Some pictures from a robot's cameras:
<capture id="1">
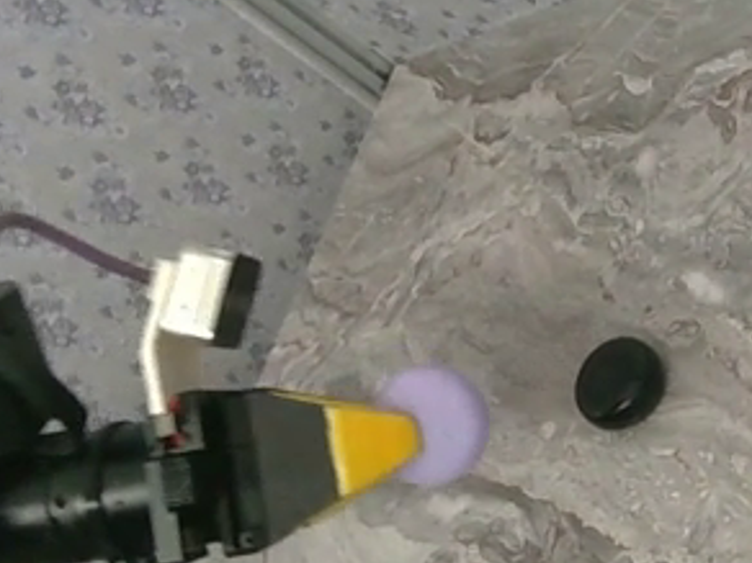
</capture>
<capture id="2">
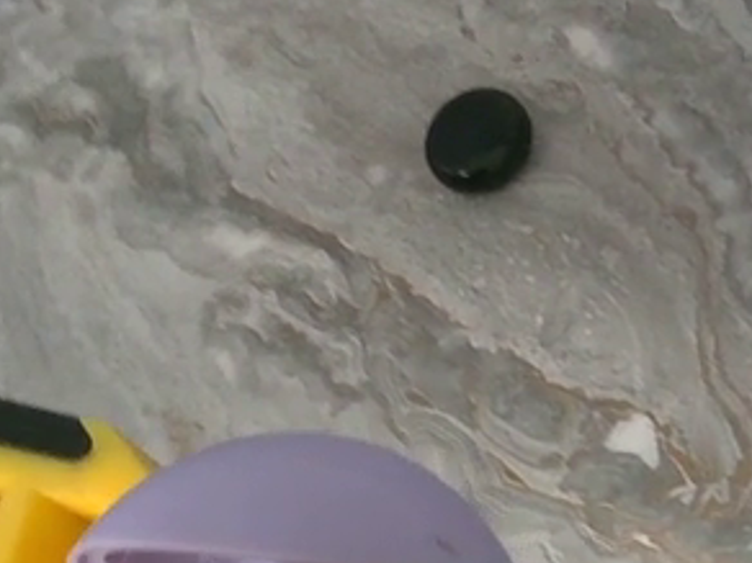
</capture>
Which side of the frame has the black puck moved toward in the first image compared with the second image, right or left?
right
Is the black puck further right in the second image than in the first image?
no
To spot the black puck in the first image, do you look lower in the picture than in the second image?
yes
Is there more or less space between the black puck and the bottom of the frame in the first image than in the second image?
less
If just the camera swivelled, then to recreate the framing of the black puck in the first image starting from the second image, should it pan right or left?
left
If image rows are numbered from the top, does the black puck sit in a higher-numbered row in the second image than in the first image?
no
